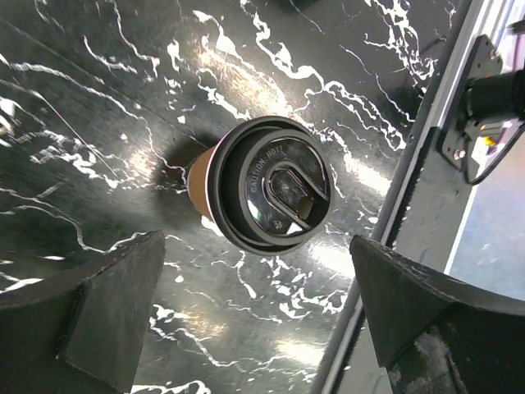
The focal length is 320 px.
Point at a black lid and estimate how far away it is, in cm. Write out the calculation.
Location: (271, 180)
Edge pixels: (210, 207), (326, 165)
Size in the image = √((326 − 210)² + (207 − 165)²) = 123 px
True size ≈ 7.9 cm
Distance from the camera = focal length × true size ÷ size in the image = 320 × 7.9 ÷ 123 = 20.6 cm
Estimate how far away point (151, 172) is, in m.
0.26
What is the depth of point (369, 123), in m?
0.38
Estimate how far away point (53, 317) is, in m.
0.07
